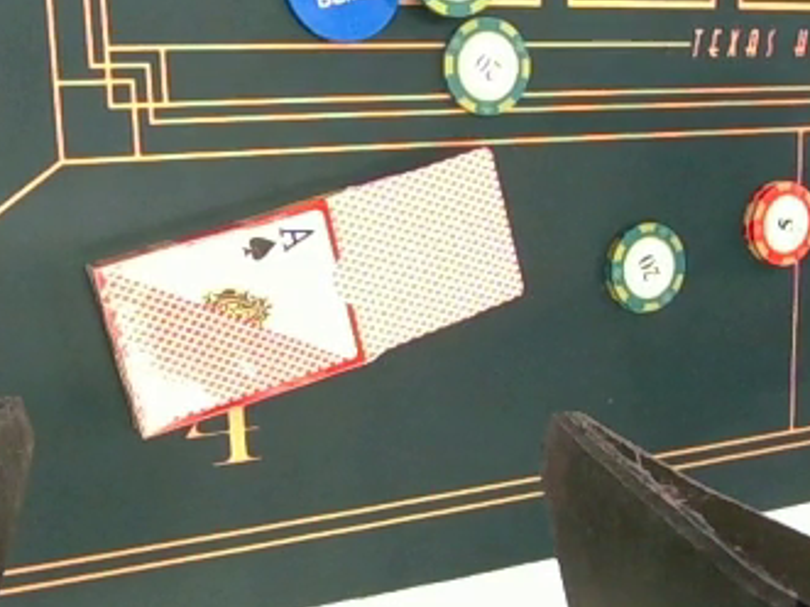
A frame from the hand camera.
Question: If you tore the picture into two strips with a vertical tear separating the red chip at [781, 223] from the green chip at [642, 268], which strip would the red chip at [781, 223] be on, the left or right strip?
Answer: right

Question: If I add a logo on one half, which half keeps it off the green chip at [642, 268], right or left?
Answer: left

Question: If the photo were flipped vertically, which side would the red chip at [781, 223] be on, left or right?
Answer: right

